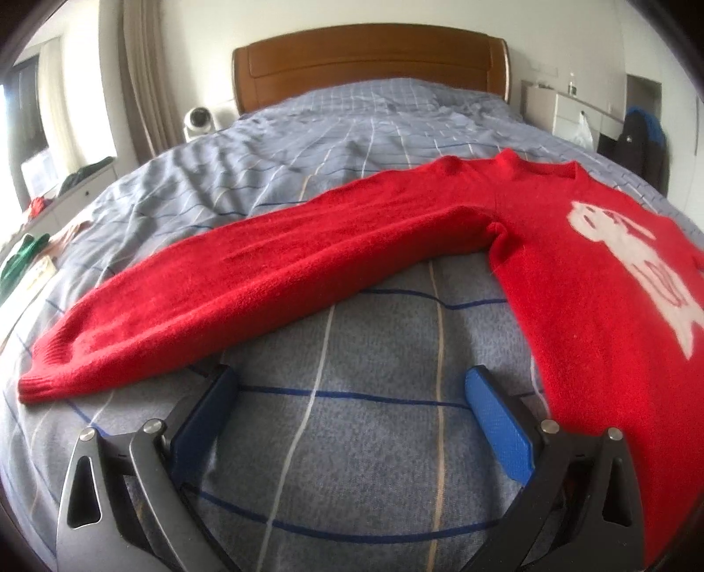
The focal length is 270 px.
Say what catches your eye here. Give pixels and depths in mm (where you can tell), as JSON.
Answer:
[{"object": "headboard", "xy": [374, 57], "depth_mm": 1073}, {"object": "bed cover", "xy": [352, 440], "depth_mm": 70}, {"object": "sweater", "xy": [396, 247], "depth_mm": 116}, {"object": "curtain", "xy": [141, 75]}]

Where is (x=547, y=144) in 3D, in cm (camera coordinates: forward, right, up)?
(45.5, 48.7, 35.7)

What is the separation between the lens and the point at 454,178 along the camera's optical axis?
0.202 meters

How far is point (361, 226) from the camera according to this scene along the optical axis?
0.144 metres

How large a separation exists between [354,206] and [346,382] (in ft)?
0.388

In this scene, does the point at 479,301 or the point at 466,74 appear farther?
the point at 466,74

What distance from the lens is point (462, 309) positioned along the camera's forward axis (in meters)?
0.102

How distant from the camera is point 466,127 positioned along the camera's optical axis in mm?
489

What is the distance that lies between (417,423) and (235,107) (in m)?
1.914

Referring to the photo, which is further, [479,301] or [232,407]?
[479,301]

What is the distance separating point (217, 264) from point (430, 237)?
10.8cm

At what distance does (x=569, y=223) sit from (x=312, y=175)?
21.7 cm

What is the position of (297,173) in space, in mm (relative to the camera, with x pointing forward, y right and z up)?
(232, -48, 108)

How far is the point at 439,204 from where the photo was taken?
0.541 ft

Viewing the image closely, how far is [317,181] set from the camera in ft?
0.684

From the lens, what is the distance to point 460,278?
0.115 meters

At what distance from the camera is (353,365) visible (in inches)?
3.47
